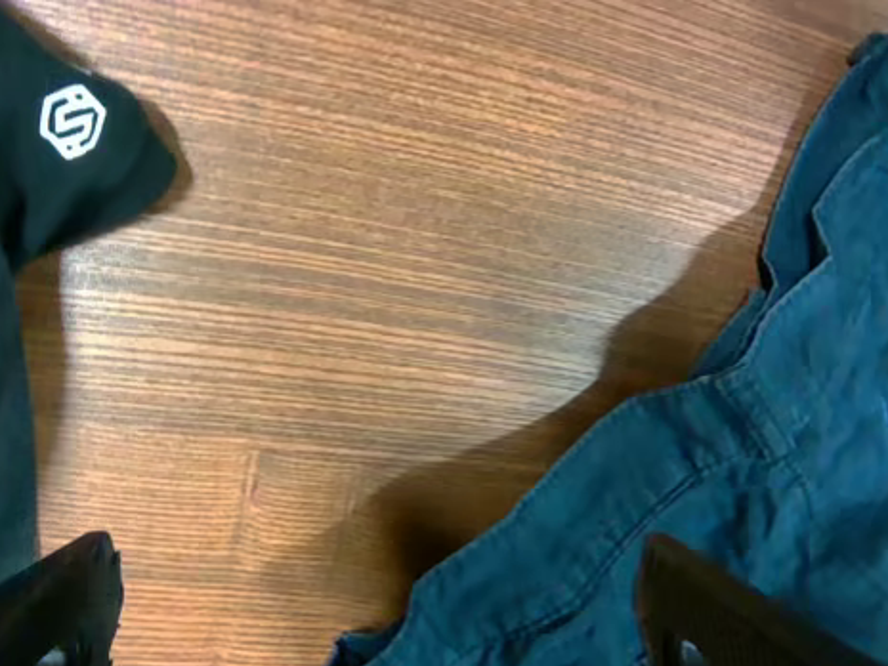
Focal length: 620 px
left/right + up/down from the tool axis to the small white label
left: 83 millimeters and up: 55 millimeters
quick check: the cloth at (804, 460) left or right of the tool tip
right
At what distance from the camera does the small white label appear?
approx. 165 millimeters
What's the distance from my viewpoint to the cloth at (804, 460)?
approx. 244 millimeters
